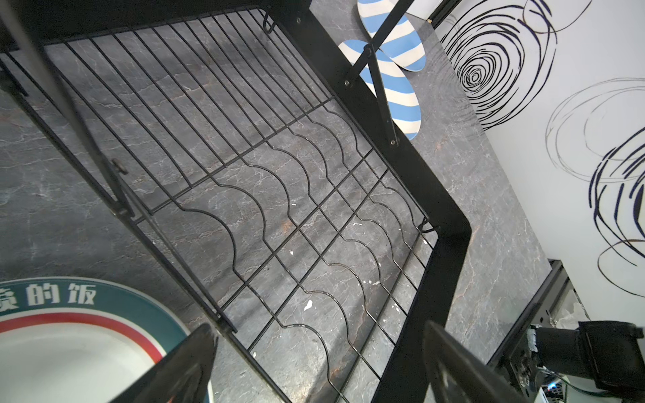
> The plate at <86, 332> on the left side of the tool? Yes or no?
yes
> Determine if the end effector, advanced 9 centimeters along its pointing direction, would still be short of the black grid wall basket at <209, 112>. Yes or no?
yes
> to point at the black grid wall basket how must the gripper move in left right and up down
left: 11.9 centimeters; up: 6.1 centimeters
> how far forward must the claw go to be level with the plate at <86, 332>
3.6 centimeters
